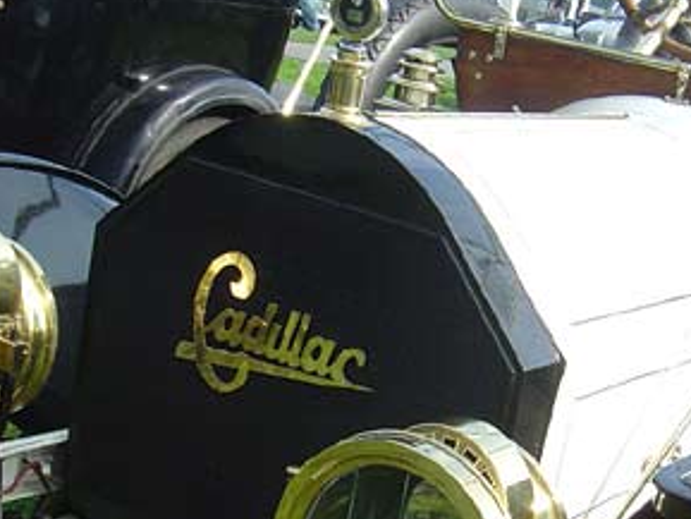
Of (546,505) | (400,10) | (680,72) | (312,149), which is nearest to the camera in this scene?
(546,505)

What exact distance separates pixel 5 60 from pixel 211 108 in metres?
0.74

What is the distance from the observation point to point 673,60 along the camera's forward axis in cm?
300

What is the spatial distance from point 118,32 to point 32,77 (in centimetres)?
34

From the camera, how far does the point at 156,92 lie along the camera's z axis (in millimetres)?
5038

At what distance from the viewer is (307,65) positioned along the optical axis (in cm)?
278

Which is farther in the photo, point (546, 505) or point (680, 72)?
point (680, 72)

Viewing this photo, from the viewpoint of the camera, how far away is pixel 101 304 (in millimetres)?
2202

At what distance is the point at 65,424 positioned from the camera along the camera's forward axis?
8.17ft

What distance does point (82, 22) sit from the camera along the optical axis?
4.90m

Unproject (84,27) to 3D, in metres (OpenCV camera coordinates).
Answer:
(-0.85, -0.75, 4.90)

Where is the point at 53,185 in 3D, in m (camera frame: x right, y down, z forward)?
(-0.52, -0.13, 2.69)

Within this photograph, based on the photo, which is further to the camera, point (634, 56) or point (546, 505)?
point (634, 56)

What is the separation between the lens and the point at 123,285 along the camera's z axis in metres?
2.17

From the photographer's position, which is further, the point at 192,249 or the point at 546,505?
the point at 192,249

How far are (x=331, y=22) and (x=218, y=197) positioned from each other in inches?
27.9

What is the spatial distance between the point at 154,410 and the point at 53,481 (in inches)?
10.5

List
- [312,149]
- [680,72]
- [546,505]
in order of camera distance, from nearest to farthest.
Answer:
1. [546,505]
2. [312,149]
3. [680,72]

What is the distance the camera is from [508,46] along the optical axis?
321 centimetres

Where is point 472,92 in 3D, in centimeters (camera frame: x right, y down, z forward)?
(28, -37, 327)

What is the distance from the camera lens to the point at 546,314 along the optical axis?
1918 mm

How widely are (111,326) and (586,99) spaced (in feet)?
4.05

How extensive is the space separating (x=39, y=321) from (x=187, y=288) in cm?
21
